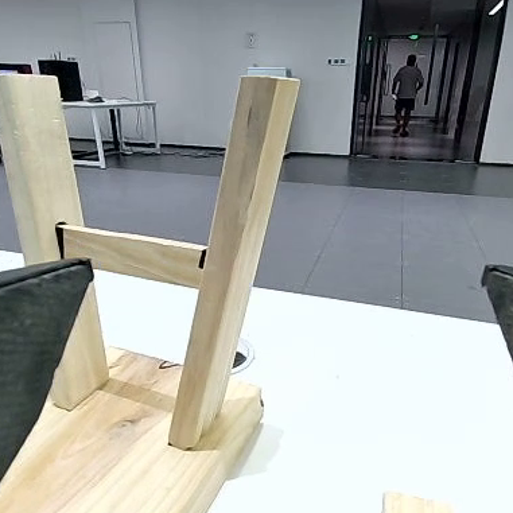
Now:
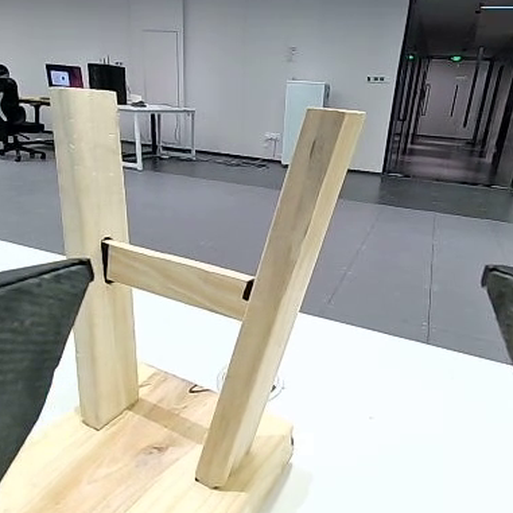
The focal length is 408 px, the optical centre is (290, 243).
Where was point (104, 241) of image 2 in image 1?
[58, 226]
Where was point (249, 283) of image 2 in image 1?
[204, 252]
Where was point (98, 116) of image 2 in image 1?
[41, 101]
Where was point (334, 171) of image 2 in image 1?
[274, 136]
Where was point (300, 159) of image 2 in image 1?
[239, 126]
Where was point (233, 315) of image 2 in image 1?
[191, 284]
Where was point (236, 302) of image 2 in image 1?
[192, 271]
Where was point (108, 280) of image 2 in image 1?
hidden
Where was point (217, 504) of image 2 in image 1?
[190, 463]
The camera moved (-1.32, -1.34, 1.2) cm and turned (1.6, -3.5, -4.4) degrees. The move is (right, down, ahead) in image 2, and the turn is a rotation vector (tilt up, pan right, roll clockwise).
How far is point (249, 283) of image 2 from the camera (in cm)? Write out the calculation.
Match in image 1: (204, 252)
Lens distortion: small
With the camera's turn undone = (204, 252) rotated by (-1.6, 3.5, 4.4) degrees = (229, 258)
Shift in y = 258 - 283 = -25 px
Pixels from centre = 258 - 243 = 15 px
Depth = (focal length × move down - pixels from centre × move ahead) / shift = (408 × (-1.34) - 15 × 1.2) / (-25) = (-546.72 - 18) / (-25) = -564.72 / (-25) = 22.6 cm
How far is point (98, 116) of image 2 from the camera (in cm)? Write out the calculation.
Match in image 1: (41, 101)
Lens distortion: small
With the camera's turn undone = (41, 101) rotated by (-1.6, 3.5, 4.4) degrees = (87, 101)
Shift in y = 101 - 116 = -15 px
Pixels from centre = 101 - 243 = -142 px
Depth = (focal length × move down - pixels from centre × move ahead) / shift = (408 × (-1.34) - (-142) × 1.2) / (-15) = (-546.72 - (-170.4)) / (-15) = -376.32 / (-15) = 25.1 cm
